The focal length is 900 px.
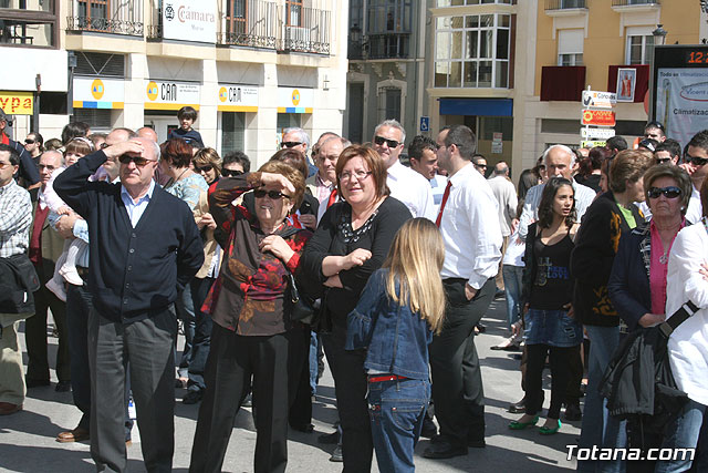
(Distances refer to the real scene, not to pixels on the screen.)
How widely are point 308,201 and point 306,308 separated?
1.58 metres

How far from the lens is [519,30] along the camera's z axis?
38.3 m

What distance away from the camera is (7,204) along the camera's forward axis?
651 cm

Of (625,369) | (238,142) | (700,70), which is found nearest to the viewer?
(625,369)

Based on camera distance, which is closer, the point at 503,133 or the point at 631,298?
the point at 631,298

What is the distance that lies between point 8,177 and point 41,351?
183 centimetres

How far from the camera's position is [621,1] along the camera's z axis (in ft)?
113

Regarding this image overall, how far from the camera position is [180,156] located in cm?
728

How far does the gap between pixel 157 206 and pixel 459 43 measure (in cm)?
3640

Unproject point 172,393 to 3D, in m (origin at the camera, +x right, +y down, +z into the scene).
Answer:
(-1.12, 0.97, 5.54)

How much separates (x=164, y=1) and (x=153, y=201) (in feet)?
71.4

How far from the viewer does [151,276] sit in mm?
5402

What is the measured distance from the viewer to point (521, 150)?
38250 mm

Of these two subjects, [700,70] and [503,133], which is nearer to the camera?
[700,70]

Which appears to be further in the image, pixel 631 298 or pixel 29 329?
pixel 29 329

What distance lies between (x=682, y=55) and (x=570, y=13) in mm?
23985

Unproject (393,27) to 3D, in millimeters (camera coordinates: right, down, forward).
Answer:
(1863, -9917, 42625)

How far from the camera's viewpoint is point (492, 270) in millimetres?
6051

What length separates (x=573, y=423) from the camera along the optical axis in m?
7.12

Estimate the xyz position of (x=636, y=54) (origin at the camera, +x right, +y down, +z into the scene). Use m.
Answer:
(10.85, -6.97, 34.50)

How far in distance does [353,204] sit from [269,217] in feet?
1.81

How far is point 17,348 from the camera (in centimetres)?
711

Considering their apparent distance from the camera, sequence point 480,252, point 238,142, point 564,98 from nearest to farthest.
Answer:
point 480,252 → point 238,142 → point 564,98
